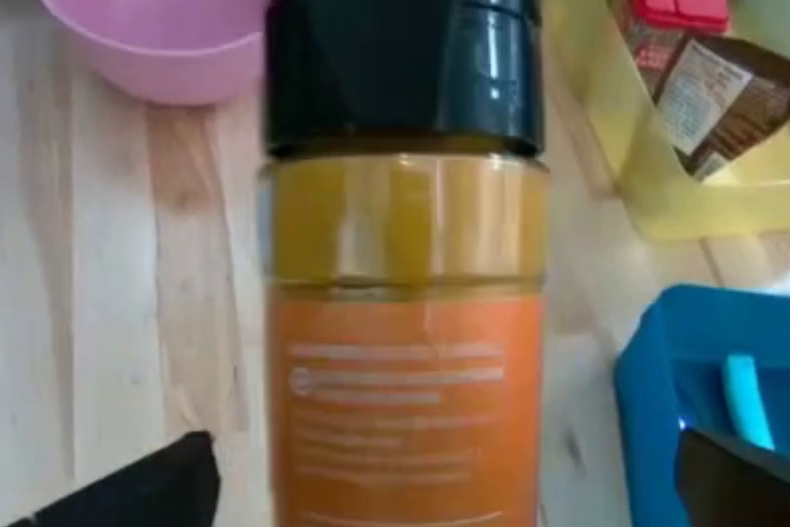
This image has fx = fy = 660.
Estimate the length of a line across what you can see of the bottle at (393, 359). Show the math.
Physical size ≈ 3.8 cm
Edge pixels: (268, 359), (539, 359)
Size in pixels = 539 − 268 = 271 px
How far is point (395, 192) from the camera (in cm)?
8.0
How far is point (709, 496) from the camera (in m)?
0.108
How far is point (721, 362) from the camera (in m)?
0.398
